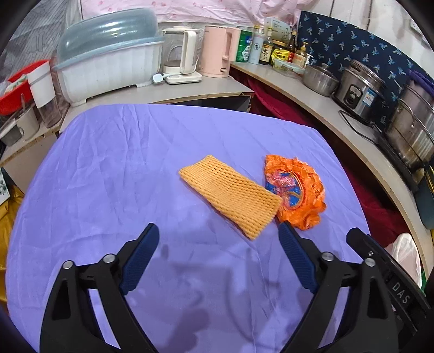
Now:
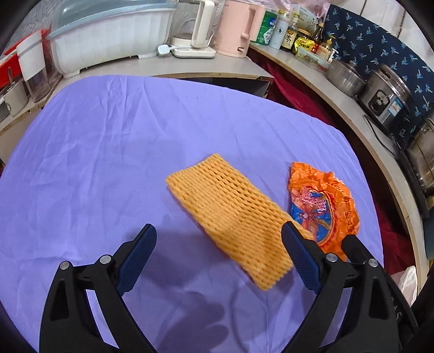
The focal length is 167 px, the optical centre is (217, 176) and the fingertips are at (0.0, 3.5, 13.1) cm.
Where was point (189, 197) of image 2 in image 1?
[194, 180]
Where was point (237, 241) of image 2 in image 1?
[229, 205]
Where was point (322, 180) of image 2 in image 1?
[289, 163]
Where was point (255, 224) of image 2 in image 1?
[240, 195]
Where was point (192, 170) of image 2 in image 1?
[194, 165]
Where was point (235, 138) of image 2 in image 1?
[223, 143]
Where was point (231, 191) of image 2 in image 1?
[222, 176]
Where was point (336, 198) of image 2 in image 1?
[302, 175]
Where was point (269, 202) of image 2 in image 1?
[248, 180]
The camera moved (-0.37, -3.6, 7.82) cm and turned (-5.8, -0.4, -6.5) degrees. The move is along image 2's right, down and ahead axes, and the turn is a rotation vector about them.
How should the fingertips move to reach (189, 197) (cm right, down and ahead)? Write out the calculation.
Match in image 1: (194, 180)
Lens distortion: small
With the camera's turn undone = (194, 180) rotated by (5.8, 0.4, 6.5) degrees = (196, 161)
Parallax in y = 161 − 197 = -36 px
Pixels from centre = 161 − 176 = -15 px
Depth = (focal length × move down − pixels from centre × move ahead) / parallax = (167 × (-3.6) − (-15) × 7.82) / (-36) = (-601.2 − (-117.3)) / (-36) = -483.9 / (-36) = 13.4 cm
Right of the camera = (x − centre x) × depth / focal length = (189 − 217) × 13.4 / 167 = -2.2 cm
Down from the camera = (y − centre y) × depth / focal length = (197 − 176) × 13.4 / 167 = 1.7 cm
Offset = (right, down, depth) − fingertips = (-2.2, 1.7, 13.4) − (0.0, 3.5, 13.1) = (-2.2, -1.8, 0.3) cm
Between the fingers? maybe
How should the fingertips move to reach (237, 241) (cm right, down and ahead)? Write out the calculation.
Match in image 1: (229, 205)
Lens distortion: small
With the camera's turn undone = (229, 205) rotated by (5.8, 0.4, 6.5) degrees = (228, 189)
Parallax in y = 189 − 241 = -52 px
Pixels from centre = 189 − 176 = 13 px
Depth = (focal length × move down − pixels from centre × move ahead) / parallax = (167 × (-3.6) − 13 × 7.82) / (-52) = (-601.2 − 101.66) / (-52) = -702.86 / (-52) = 13.5 cm
Right of the camera ≈ 1.7 cm
Down from the camera ≈ 5.6 cm
Offset = (right, down, depth) − fingertips = (1.7, 5.6, 13.5) − (0.0, 3.5, 13.1) = (1.7, 2.1, 0.4) cm
Between the fingers? no
